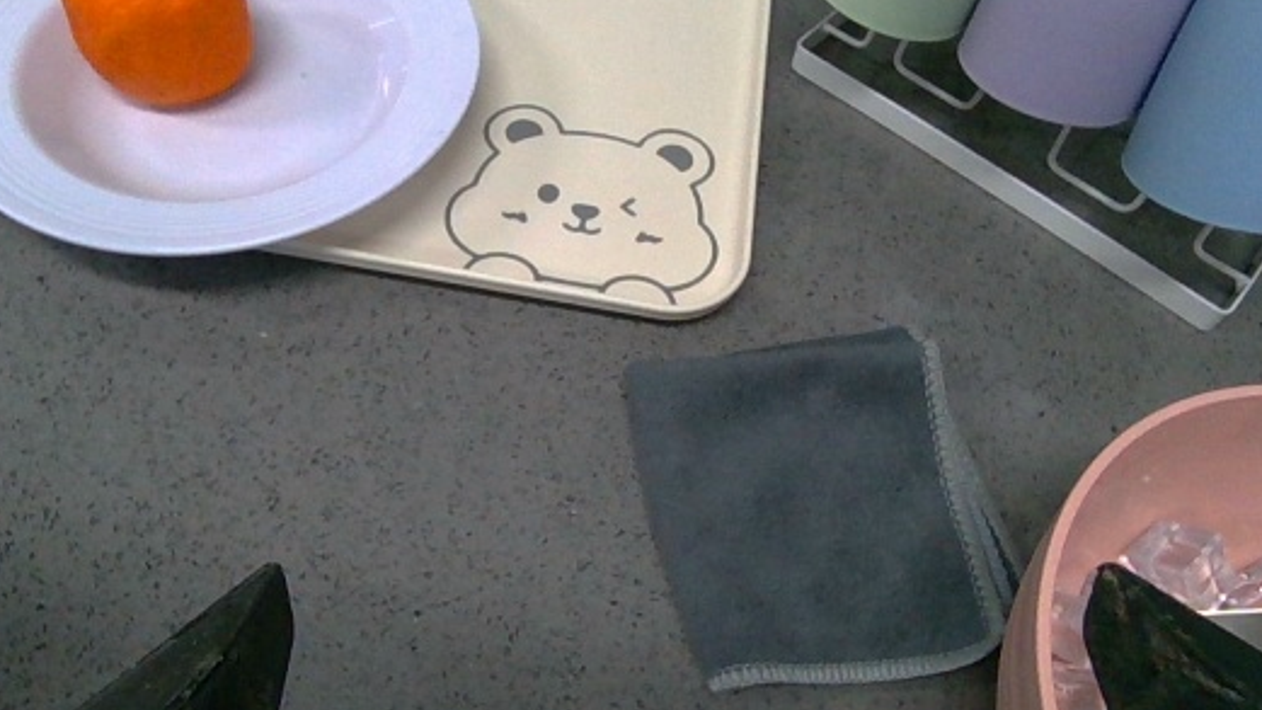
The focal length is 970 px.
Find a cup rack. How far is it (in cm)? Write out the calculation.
Pixel: (1052, 173)
Opposite edges: (829, 15), (1252, 285)
Size in pixels = √((1252 - 829)² + (285 - 15)²) = 502 px
Real size ≈ 22.6 cm
Distance from the camera = focal length × real size / size in pixels = 970 × 22.6 / 502 = 43.7 cm
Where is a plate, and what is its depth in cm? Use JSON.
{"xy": [362, 76], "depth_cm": 43.6}
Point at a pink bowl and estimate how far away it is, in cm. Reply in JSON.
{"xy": [1255, 464], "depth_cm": 29.1}
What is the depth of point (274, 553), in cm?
32.0
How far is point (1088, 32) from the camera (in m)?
0.352
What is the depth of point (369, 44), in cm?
44.2
